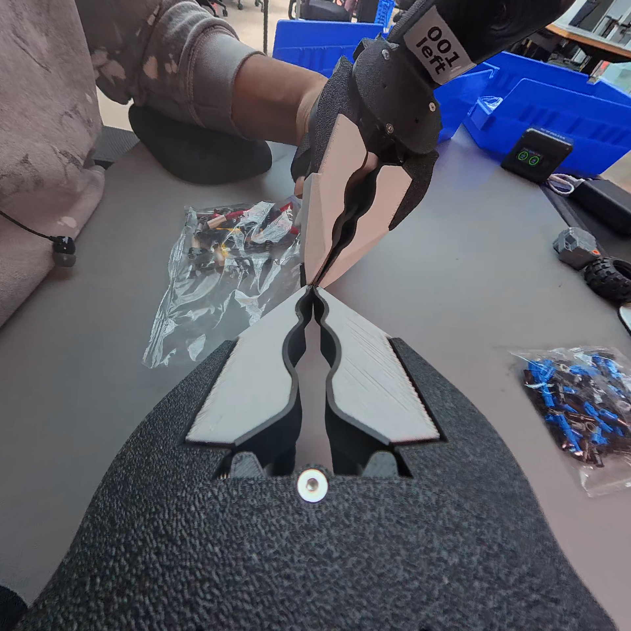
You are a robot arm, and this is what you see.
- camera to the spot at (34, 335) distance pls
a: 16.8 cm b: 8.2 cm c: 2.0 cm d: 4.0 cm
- a
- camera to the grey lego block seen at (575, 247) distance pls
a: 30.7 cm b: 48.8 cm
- a
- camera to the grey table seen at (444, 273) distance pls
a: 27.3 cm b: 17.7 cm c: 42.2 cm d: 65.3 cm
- a
